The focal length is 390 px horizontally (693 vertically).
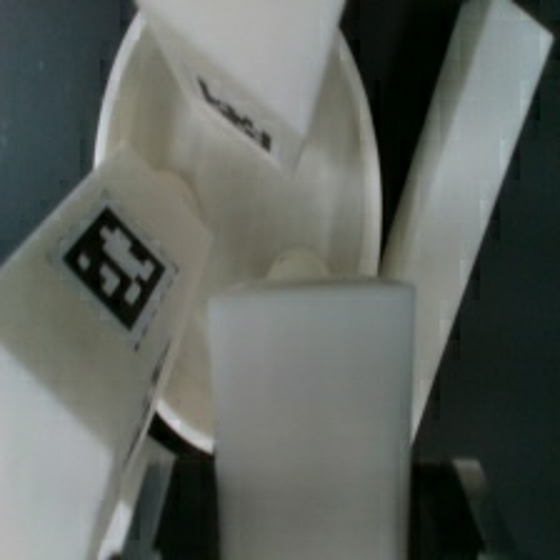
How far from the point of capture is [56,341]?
8.6cm

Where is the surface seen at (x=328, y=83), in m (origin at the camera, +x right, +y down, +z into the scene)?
(0.016, -0.039, 0.141)

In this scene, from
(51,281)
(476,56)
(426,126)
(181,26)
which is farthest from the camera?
(426,126)

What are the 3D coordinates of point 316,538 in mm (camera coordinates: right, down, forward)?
(6, 28, 74)

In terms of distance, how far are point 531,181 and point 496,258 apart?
0.069 ft

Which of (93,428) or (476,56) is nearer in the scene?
(93,428)

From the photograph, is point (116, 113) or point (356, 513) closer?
point (356, 513)

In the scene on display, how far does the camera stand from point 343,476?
7.4 centimetres

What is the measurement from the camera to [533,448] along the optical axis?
17.4cm

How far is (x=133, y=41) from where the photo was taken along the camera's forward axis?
0.427ft

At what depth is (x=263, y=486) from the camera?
0.246 ft

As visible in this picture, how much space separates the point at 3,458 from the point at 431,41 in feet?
0.497

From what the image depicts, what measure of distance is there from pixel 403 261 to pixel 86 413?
0.099 meters

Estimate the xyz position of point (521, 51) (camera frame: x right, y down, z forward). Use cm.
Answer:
(7.3, -3.9, 12.2)

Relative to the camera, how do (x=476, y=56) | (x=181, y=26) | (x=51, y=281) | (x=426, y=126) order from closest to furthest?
(x=181, y=26), (x=51, y=281), (x=476, y=56), (x=426, y=126)

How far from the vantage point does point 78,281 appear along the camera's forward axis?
0.096 m

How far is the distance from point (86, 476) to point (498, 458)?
6.57 inches

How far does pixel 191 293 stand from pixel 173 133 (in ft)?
0.154

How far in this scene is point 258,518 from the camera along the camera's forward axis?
0.075 m

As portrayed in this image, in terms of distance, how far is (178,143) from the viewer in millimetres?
150

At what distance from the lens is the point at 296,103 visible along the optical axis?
7.2cm

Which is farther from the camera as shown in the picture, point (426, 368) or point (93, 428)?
point (426, 368)

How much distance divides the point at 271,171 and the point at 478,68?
73mm
